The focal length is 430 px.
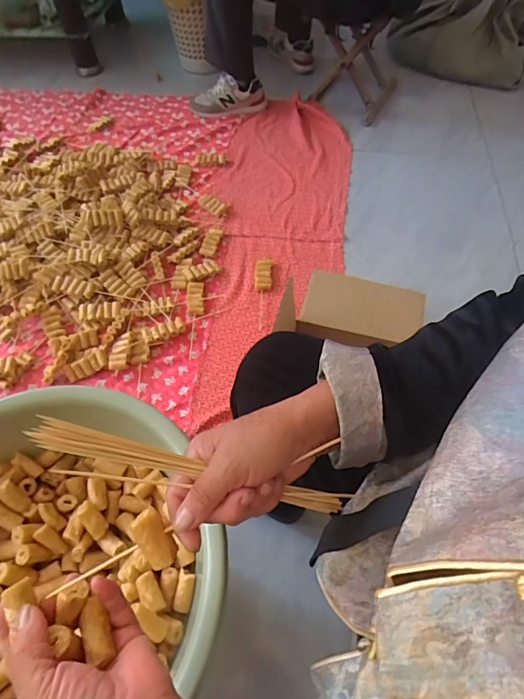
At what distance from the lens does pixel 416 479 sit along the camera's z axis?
0.347 m

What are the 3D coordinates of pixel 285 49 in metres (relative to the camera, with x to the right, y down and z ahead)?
(0.095, -1.205, 1.708)

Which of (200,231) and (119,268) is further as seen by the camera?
(200,231)

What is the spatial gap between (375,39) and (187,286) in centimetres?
128.9

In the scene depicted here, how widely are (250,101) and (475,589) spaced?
1652 mm

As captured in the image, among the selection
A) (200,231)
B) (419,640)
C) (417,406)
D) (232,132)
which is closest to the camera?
(419,640)

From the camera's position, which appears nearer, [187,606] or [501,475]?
[501,475]

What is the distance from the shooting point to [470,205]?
1.370m

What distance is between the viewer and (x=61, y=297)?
40.84 inches

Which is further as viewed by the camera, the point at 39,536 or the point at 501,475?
the point at 39,536

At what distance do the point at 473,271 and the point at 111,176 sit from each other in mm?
1097

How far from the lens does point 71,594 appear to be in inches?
12.37

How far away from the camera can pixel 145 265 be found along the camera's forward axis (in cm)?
111.8

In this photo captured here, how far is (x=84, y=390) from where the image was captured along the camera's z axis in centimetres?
51.8

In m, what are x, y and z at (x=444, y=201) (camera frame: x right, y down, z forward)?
(0.582, -0.472, 1.360)

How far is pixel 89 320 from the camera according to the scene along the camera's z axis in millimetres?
1017

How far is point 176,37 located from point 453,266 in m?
1.275

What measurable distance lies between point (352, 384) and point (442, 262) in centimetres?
109.3

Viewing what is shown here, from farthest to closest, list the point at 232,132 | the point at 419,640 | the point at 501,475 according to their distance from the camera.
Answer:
the point at 232,132 → the point at 501,475 → the point at 419,640

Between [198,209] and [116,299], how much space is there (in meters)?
0.385

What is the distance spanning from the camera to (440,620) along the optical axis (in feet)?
0.520

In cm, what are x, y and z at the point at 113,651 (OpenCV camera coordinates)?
(-10.4, 21.0, 30.8)

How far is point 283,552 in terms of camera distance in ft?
2.473
